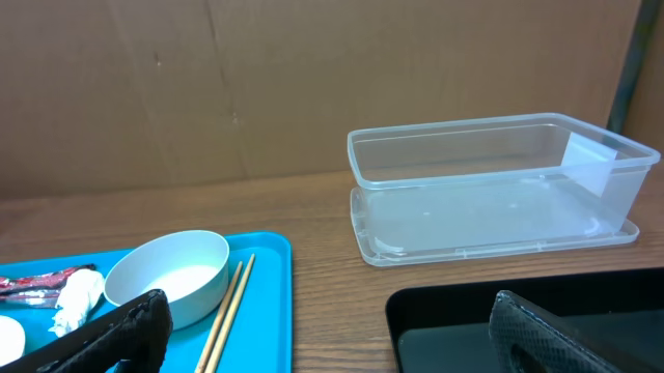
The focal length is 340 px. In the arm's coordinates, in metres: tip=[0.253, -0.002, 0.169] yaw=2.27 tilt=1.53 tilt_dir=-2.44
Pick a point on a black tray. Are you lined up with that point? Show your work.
Black tray: pixel (609, 302)
Going straight down, the gripper lands: below the image
Gap right in the image: about 0.231 m
Gap up in the image: about 0.149 m
Image right, in the arm's axes = (cos(yaw), sin(yaw)) = (cos(2.27), sin(2.27)) = (-0.644, 0.765)
Image up, in the arm's axes = (-sin(yaw), cos(yaw)) = (-0.765, -0.644)
Move = gap right * image right + gap up * image up = 0.231 * (-0.644, 0.765) + 0.149 * (-0.765, -0.644) = (-0.263, 0.081) m
New position = tip + move = (0.253, -0.002) + (-0.263, 0.081) = (-0.010, 0.079) m
Length of the move = sqrt((-0.263)^2 + 0.081^2) = 0.275 m
Lined up (within 0.02 m)? 0.275 >= 0.02, so no
